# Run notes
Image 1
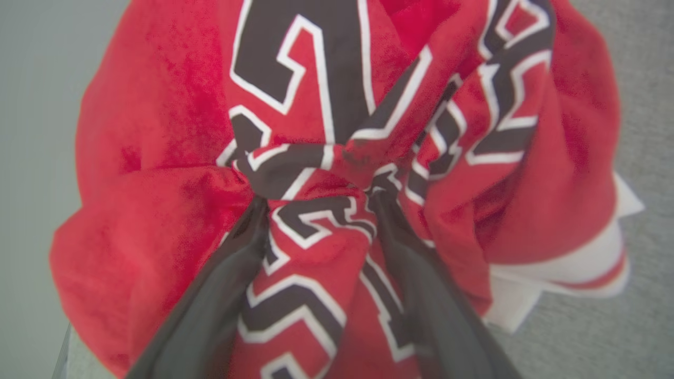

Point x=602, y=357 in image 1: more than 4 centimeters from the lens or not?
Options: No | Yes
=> Yes
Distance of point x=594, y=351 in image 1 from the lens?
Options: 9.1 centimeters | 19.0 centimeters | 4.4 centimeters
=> 9.1 centimeters
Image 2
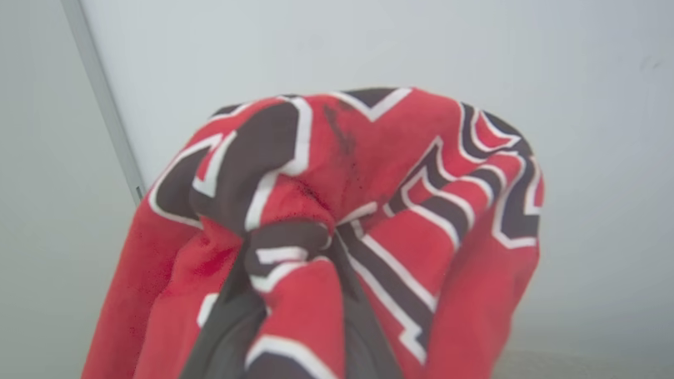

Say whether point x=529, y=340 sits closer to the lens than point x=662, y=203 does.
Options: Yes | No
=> No
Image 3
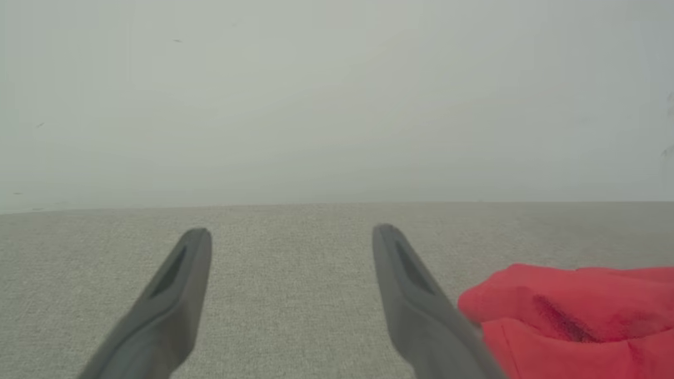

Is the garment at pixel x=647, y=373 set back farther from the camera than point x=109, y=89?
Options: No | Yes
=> No
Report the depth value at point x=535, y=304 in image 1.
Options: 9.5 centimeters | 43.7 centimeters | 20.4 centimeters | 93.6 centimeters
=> 9.5 centimeters
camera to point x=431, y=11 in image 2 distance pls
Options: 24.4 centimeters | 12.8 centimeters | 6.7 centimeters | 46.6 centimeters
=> 46.6 centimeters
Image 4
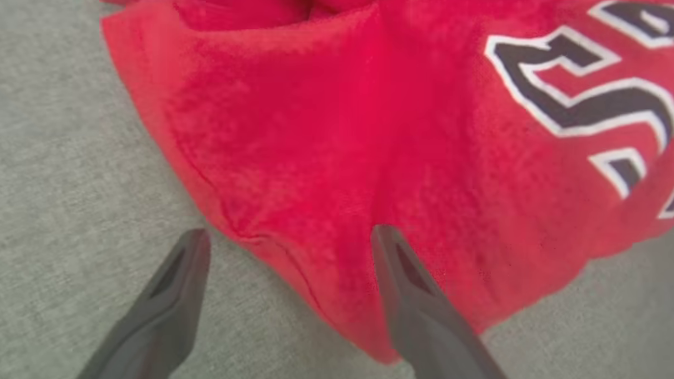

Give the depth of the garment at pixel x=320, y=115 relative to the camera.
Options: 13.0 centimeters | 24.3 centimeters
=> 13.0 centimeters
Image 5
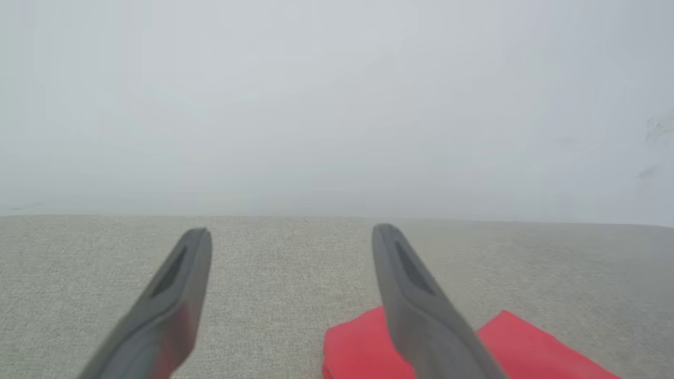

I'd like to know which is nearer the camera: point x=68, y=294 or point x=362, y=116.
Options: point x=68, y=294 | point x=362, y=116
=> point x=68, y=294
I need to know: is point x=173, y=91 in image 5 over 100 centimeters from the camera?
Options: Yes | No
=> No
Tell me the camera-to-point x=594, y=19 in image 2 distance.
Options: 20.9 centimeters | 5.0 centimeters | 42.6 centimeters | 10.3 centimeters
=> 42.6 centimeters
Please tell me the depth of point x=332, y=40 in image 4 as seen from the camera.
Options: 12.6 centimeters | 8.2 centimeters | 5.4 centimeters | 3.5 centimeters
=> 12.6 centimeters
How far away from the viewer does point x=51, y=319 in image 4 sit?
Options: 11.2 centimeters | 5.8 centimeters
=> 11.2 centimeters
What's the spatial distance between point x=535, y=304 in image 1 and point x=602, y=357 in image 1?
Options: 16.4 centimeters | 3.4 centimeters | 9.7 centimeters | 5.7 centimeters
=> 3.4 centimeters
